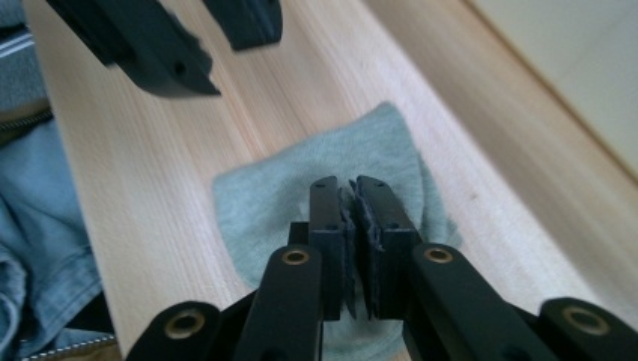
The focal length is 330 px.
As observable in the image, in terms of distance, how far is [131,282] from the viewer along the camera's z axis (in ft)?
0.464

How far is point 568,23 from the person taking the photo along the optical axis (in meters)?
0.124

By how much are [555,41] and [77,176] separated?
224mm

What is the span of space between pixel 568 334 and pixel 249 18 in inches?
3.96

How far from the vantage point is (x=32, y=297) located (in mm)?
189

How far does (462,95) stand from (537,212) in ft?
0.202

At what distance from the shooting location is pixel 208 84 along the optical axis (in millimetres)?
84

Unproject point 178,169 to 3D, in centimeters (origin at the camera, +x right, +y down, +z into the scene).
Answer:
(-6.7, -0.5, 15.6)

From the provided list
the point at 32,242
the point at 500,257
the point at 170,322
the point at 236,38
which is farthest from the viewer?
the point at 32,242

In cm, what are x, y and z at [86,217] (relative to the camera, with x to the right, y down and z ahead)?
(-10.9, 1.7, 15.3)

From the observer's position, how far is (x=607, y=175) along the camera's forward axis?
0.138 metres

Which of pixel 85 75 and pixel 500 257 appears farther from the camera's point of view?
pixel 85 75

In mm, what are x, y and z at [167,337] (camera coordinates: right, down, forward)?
(-22, 23, 48)

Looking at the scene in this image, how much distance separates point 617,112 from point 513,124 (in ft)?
0.114

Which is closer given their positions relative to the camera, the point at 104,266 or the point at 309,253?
the point at 309,253

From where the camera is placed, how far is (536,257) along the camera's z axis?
0.131 m

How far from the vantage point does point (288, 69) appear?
0.167 meters

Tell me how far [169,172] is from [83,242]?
111 millimetres

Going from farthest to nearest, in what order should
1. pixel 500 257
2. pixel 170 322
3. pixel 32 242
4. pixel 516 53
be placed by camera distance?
pixel 32 242, pixel 516 53, pixel 500 257, pixel 170 322

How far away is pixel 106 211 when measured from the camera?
0.153m

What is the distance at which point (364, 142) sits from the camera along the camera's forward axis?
0.140 meters

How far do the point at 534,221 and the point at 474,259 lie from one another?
0.030 m

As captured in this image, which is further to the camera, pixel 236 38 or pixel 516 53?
pixel 516 53
